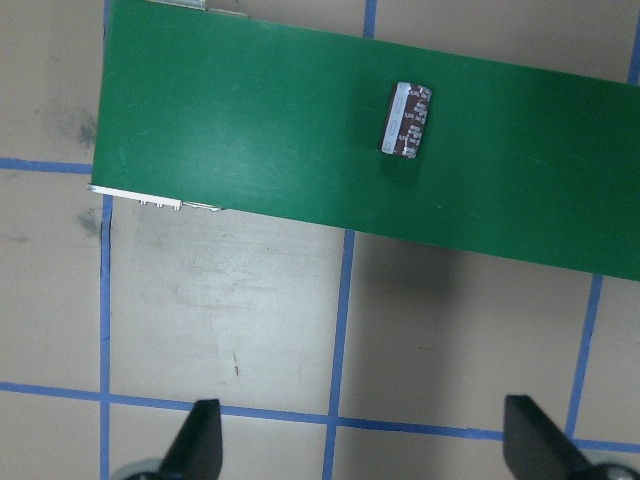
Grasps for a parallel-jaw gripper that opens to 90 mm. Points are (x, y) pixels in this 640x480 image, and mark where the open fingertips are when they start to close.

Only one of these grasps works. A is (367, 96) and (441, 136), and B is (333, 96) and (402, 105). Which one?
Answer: A

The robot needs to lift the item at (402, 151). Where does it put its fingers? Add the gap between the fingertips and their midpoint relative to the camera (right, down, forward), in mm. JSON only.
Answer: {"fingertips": [[370, 114], [435, 129]], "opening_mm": 52, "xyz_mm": [62, -92, 363]}

